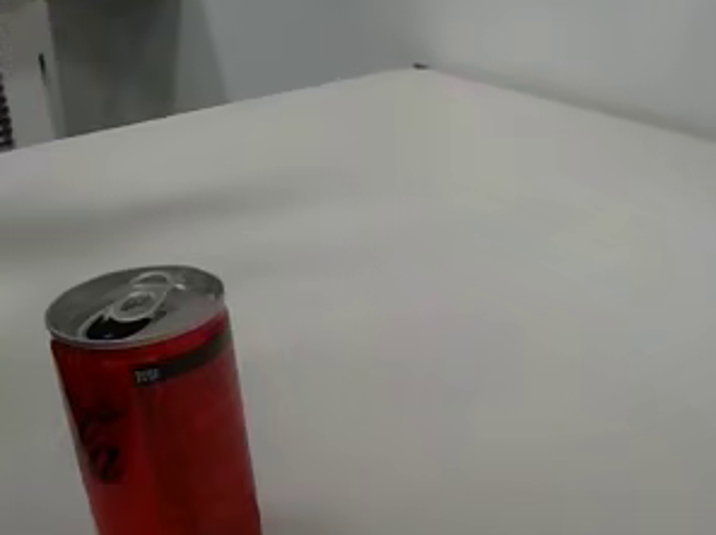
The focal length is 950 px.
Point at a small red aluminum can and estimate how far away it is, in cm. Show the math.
Pixel: (150, 381)
Edges: (81, 460), (244, 427)
Size in the image = sqrt((244 - 81)**2 + (460 - 427)**2) = 166 px
Physical size ~ 4.9 cm
Depth = focal length * physical size / size in the image = 950 * 4.9 / 166 = 28.0 cm
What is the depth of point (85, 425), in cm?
27.3
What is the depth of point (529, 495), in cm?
33.9
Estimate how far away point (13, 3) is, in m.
1.591
